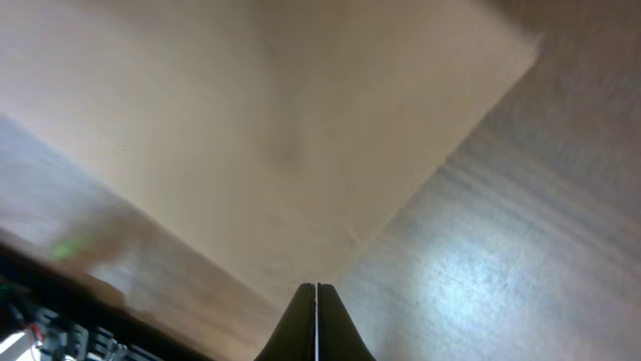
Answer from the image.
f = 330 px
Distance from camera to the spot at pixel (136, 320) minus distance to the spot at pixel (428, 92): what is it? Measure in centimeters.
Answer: 16.0
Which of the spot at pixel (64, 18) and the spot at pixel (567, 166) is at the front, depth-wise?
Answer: spot at pixel (567, 166)
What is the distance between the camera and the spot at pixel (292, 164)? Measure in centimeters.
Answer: 24.3
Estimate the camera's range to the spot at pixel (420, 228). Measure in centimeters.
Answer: 23.7
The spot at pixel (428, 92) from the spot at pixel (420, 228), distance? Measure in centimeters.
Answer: 9.6
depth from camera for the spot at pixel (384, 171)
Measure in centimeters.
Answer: 22.8
